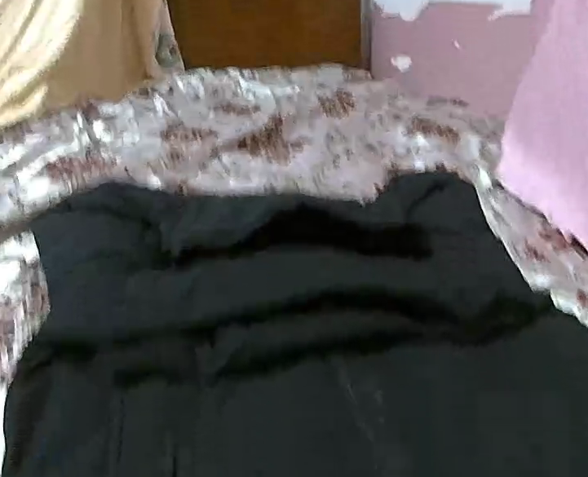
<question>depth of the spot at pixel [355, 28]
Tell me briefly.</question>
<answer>The camera sees the spot at pixel [355, 28] at a depth of 182.1 cm.</answer>
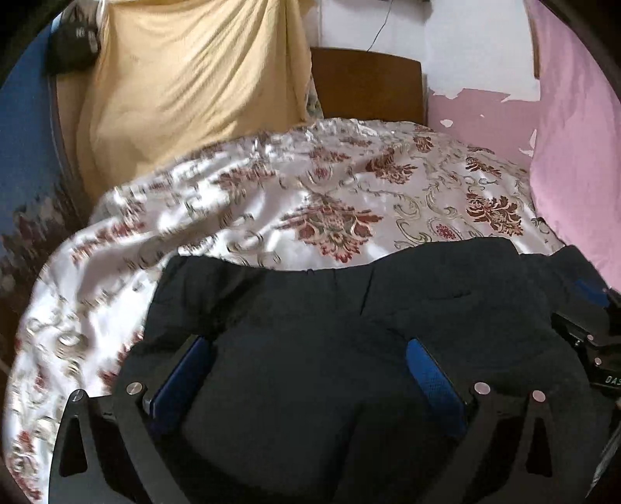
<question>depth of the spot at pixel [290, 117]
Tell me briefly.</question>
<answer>The camera sees the spot at pixel [290, 117] at a depth of 108.3 cm.</answer>
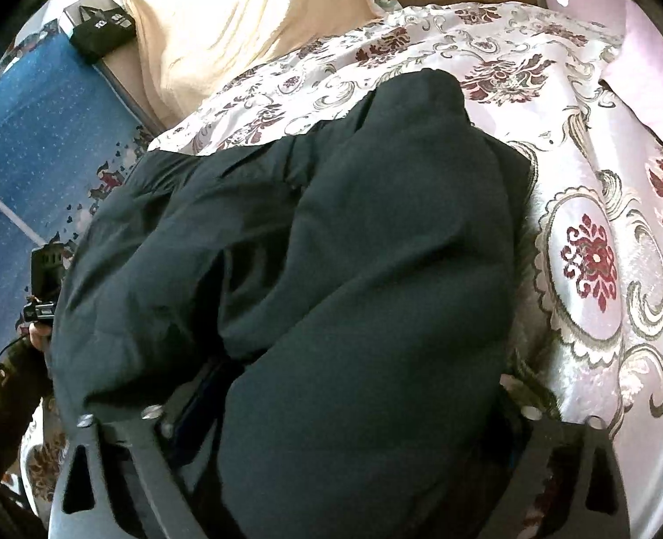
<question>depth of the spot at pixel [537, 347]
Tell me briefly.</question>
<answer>The camera sees the spot at pixel [537, 347] at a depth of 7.9 cm.</answer>
